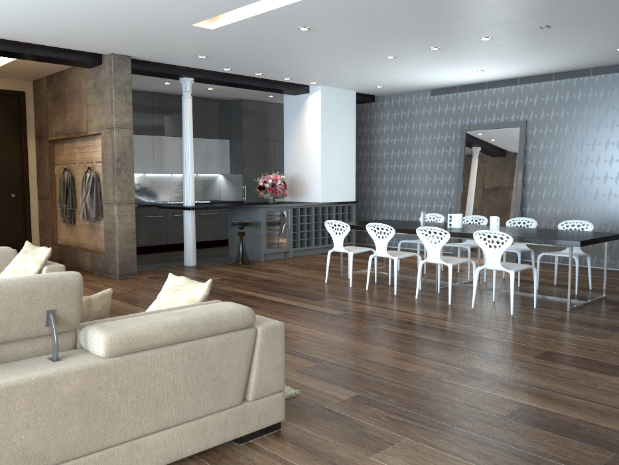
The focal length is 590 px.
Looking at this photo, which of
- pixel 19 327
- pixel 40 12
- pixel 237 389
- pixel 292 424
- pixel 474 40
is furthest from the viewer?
pixel 474 40

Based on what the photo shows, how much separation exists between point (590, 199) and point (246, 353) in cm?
763

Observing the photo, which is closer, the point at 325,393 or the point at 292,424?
the point at 292,424

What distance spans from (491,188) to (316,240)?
3.18 m

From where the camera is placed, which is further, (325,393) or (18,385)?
(325,393)

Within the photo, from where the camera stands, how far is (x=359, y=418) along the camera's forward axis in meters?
3.30

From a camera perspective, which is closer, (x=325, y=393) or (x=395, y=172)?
(x=325, y=393)

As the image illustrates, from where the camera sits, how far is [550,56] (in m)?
8.03

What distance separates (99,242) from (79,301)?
251 inches

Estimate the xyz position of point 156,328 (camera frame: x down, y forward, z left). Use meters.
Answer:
(0.42, 2.59, 0.67)

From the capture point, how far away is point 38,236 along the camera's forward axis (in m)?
10.0

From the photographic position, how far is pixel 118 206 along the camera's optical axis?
7867 mm

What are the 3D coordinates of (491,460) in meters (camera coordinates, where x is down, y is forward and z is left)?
(1.08, 2.81, -0.87)

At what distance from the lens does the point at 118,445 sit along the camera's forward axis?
2495 millimetres

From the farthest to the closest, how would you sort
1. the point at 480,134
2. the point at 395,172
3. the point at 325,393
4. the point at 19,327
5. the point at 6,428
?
the point at 395,172
the point at 480,134
the point at 325,393
the point at 19,327
the point at 6,428

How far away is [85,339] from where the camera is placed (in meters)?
2.54

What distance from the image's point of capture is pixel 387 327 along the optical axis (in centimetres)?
533

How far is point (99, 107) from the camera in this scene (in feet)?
26.3

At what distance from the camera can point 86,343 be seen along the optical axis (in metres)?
2.54

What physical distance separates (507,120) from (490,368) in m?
6.62

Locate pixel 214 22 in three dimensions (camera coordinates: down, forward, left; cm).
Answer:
(-231, 646, 104)

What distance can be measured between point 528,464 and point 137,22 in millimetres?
5564

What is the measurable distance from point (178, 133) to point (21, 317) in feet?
31.2
